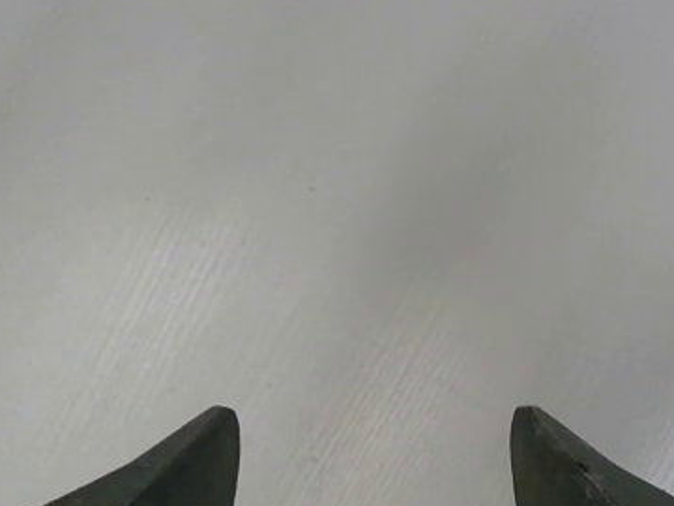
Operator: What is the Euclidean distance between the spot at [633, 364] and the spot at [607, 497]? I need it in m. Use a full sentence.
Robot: The straight-line distance between the spot at [633, 364] and the spot at [607, 497] is 0.211m.
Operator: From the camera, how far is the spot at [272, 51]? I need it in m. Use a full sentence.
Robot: In this image, the depth of the spot at [272, 51] is roughly 0.361m.
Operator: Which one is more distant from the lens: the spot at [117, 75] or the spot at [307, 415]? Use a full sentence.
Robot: Between the spot at [117, 75] and the spot at [307, 415], the one lying at greater depth is the spot at [117, 75].
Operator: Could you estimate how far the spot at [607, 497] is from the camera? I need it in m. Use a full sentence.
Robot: In camera coordinates, the spot at [607, 497] has a depth of 0.091m.
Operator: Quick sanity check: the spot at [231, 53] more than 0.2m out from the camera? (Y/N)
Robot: Y
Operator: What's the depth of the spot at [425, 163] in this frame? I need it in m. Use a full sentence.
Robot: The range from the camera to the spot at [425, 163] is 0.327m.
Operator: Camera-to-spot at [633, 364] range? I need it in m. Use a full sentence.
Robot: The depth of the spot at [633, 364] is 0.285m.
